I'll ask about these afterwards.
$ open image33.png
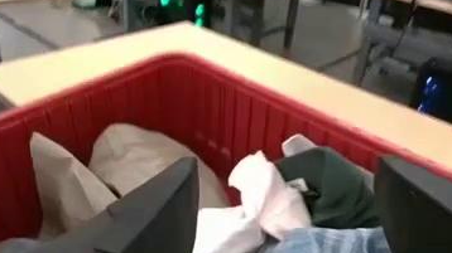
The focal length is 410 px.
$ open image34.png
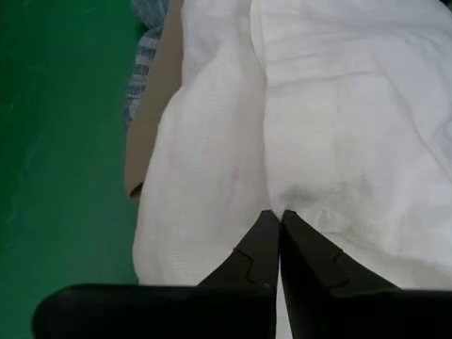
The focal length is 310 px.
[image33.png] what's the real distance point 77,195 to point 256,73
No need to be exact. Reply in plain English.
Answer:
Around 709 mm.
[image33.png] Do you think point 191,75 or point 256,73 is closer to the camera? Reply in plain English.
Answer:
Point 191,75 sits closer.
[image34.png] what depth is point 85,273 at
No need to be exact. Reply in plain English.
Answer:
Roughly 214 mm.
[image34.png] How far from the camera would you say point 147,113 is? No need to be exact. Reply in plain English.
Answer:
The camera is 199 mm from point 147,113.
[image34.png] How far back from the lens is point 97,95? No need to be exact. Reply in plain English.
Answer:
Estimated at 257 mm.
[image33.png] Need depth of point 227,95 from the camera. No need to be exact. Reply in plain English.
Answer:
Somewhere near 654 mm.
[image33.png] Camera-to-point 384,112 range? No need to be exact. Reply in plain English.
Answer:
979 mm.
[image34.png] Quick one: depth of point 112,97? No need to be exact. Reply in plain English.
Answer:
I'd estimate 259 mm.
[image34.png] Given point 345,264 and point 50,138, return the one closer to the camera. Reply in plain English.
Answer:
Point 345,264 sits closer.
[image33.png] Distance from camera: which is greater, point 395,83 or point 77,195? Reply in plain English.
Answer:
Point 395,83 sits farther back.
